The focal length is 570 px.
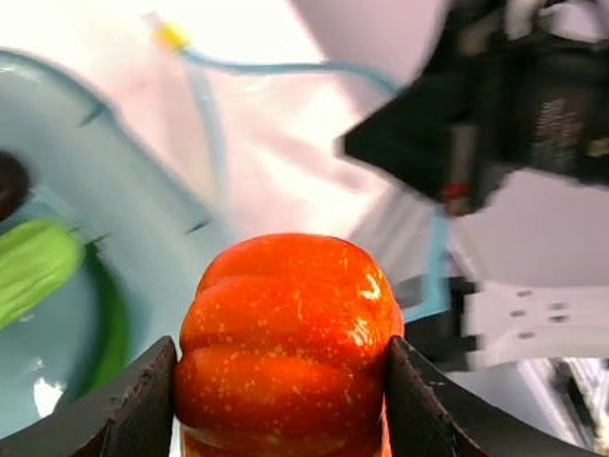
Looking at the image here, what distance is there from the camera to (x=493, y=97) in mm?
243

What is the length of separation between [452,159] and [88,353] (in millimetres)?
275

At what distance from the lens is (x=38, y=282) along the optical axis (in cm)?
33.3

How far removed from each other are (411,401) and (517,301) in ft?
1.18

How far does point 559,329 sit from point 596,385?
0.70 meters

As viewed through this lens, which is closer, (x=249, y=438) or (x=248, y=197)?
(x=249, y=438)

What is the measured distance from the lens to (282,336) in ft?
0.41

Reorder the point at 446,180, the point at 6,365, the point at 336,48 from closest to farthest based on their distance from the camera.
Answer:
1. the point at 446,180
2. the point at 6,365
3. the point at 336,48

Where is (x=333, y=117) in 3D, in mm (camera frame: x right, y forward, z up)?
(33, 667, 126)

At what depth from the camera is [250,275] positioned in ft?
0.46

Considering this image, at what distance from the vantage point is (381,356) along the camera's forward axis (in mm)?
130

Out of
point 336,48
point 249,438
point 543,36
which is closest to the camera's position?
point 249,438

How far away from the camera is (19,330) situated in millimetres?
358

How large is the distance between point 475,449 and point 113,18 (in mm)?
494

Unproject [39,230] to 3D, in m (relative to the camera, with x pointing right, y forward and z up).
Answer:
(-0.164, 0.345, -0.001)

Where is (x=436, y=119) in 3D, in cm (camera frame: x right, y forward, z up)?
(6.4, 28.4, 5.3)

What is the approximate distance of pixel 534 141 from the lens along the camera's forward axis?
245 mm

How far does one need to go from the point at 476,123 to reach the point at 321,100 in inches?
16.69

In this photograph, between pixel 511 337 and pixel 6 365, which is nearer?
pixel 6 365

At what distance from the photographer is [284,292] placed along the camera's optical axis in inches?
5.06

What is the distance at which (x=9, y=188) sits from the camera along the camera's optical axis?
0.35m

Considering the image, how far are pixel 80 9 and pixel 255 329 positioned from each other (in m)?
0.43

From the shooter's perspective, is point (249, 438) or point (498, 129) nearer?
point (249, 438)
